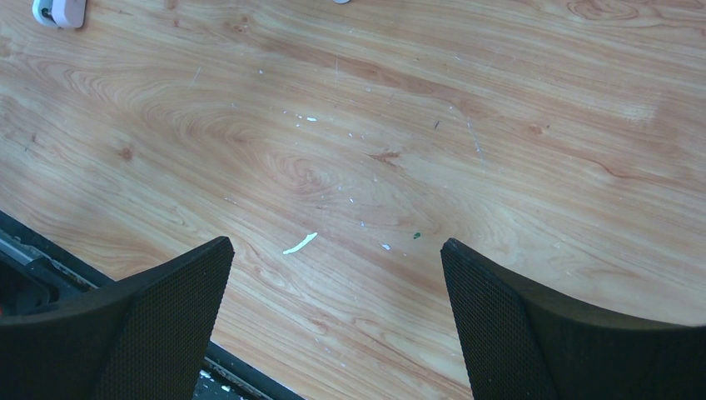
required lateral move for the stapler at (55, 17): left
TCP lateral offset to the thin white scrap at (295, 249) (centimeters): left 4.0
